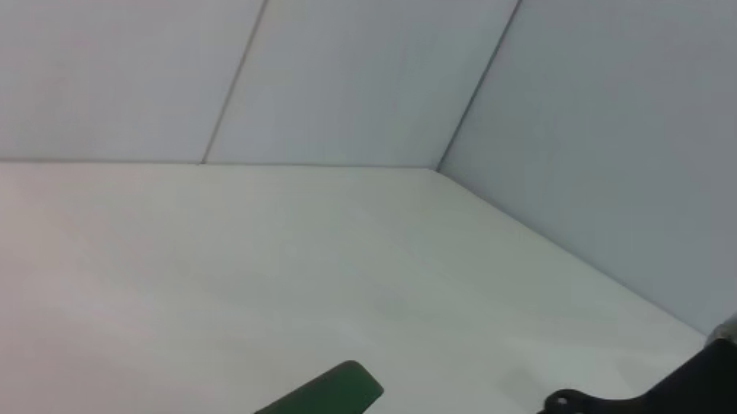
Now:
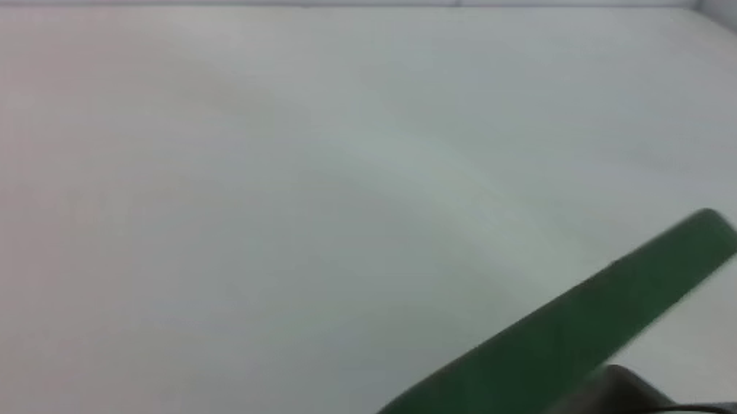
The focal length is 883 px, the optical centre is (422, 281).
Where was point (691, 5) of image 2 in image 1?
[432, 166]
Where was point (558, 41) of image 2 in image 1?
[300, 197]
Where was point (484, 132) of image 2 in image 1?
[211, 283]
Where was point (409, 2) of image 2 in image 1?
[152, 158]
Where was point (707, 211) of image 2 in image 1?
[350, 363]
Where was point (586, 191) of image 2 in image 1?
[304, 337]
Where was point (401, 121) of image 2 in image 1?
[126, 272]
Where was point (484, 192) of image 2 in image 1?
[201, 340]
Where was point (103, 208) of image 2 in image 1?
out of view
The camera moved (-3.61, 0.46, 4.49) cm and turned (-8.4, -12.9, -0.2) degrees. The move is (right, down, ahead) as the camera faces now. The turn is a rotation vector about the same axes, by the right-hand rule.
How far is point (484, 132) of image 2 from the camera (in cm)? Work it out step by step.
Same point in image 1: (211, 283)
Lens distortion: small
Corrected for the turn = (211, 283) rotated by (8.4, 12.9, 0.2) degrees = (413, 153)
Parallax in x = 413 - 484 = -71 px
Pixels from centre = 413 - 422 = -9 px
Depth = (focal length * move right - pixels from centre * move ahead) / parallax = (883 * (-3.61) - (-9) * 4.49) / (-71) = (-3187.63 - (-40.41)) / (-71) = -3147.22 / (-71) = 44.3 cm
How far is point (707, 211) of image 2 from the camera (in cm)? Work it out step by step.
Same point in image 1: (350, 363)
Lens distortion: small
Corrected for the turn = (350, 363) rotated by (8.4, 12.9, 0.2) degrees = (550, 233)
Parallax in x = 550 - 707 = -157 px
Pixels from centre = 550 - 422 = 128 px
Depth = (focal length * move right - pixels from centre * move ahead) / parallax = (883 * (-3.61) - 128 * 4.49) / (-157) = (-3187.63 - 574.72) / (-157) = -3762.35 / (-157) = 24.0 cm
